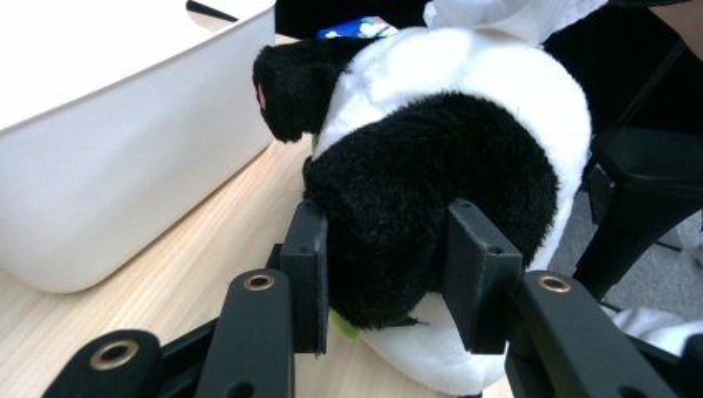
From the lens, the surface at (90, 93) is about 18.5 cm away.
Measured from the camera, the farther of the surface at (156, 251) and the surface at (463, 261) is the surface at (156, 251).
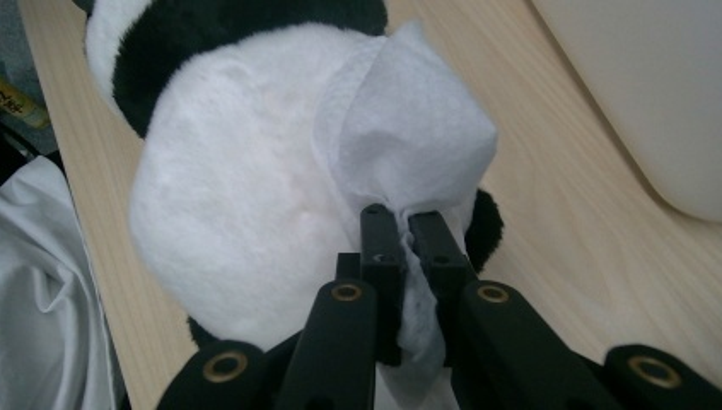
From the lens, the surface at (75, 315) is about 26.6 cm away.
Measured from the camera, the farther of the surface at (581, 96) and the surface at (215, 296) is the surface at (581, 96).
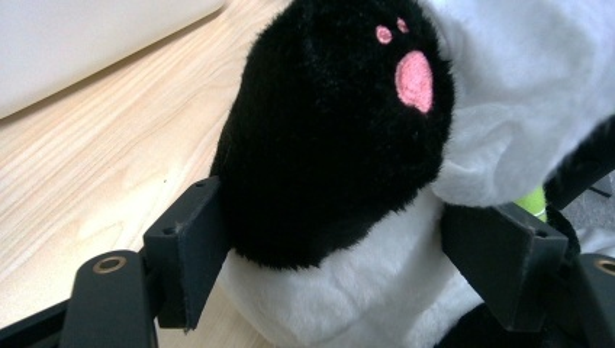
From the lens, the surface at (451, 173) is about 7.5 cm away.
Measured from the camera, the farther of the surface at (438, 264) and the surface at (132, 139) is the surface at (132, 139).
